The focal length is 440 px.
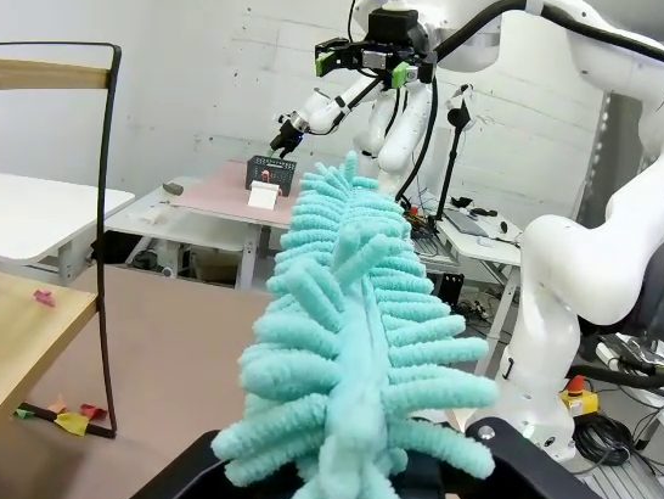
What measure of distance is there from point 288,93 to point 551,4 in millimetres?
2743

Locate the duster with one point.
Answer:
(345, 340)

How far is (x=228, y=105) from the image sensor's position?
307.9 centimetres

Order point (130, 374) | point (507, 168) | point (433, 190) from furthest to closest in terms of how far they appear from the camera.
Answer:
point (507, 168) > point (433, 190) > point (130, 374)

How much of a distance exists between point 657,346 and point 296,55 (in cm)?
287.9

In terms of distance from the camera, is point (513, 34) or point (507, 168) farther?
point (507, 168)

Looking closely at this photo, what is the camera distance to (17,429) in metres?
0.336

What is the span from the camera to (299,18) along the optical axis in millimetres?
2886

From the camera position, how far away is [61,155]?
6.631ft

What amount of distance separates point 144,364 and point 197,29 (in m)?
3.031

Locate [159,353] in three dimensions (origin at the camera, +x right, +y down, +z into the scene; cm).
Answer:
(-22.3, 13.5, 53.2)

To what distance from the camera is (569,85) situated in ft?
10.427

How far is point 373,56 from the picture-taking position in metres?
0.516

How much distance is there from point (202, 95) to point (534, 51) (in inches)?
103.73

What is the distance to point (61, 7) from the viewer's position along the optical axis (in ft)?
5.276

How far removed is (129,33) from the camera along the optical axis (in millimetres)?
2507

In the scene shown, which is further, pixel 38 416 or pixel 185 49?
pixel 185 49

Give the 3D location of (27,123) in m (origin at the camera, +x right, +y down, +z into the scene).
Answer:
(-1.396, -0.581, 1.627)
